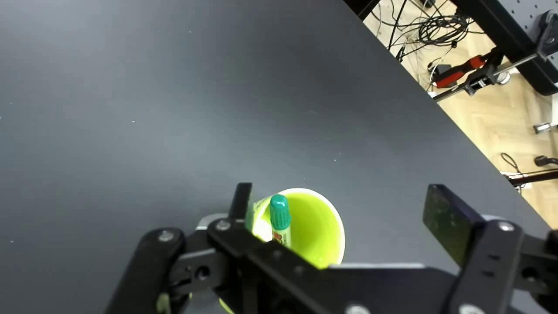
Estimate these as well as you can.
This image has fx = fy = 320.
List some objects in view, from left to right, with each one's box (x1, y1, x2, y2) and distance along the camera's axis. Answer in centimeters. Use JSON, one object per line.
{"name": "yellow-green cup", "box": [252, 188, 345, 269], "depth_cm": 31.0}
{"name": "green marker", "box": [270, 195, 292, 248], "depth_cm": 25.7}
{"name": "black cable", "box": [401, 15, 470, 58], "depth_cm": 135.9}
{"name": "red and black clamp", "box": [433, 51, 492, 88], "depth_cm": 63.1}

